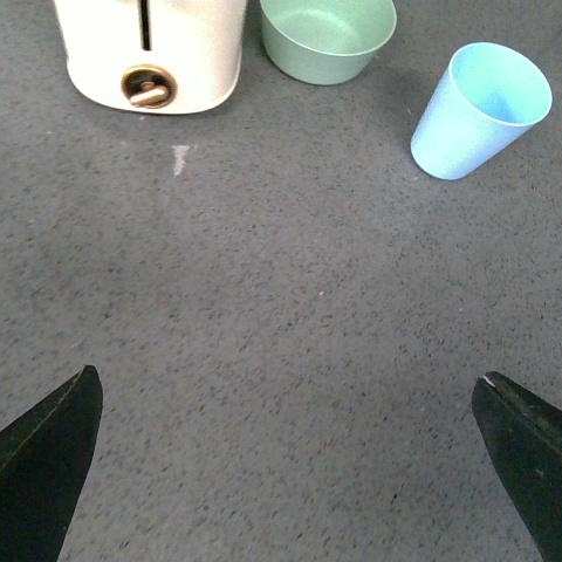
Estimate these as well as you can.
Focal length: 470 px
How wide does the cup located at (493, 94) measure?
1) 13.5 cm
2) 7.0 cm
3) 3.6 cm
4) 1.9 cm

2

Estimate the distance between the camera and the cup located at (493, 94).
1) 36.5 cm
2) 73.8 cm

1

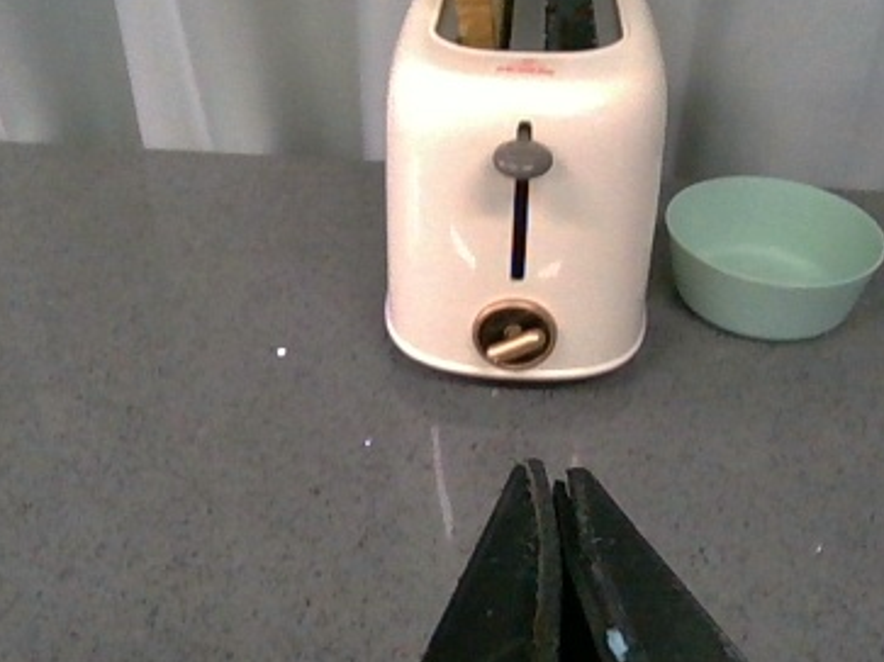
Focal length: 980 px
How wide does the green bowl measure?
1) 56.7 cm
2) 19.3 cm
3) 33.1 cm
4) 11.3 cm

4

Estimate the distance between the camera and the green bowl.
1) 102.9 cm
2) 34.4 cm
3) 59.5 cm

3

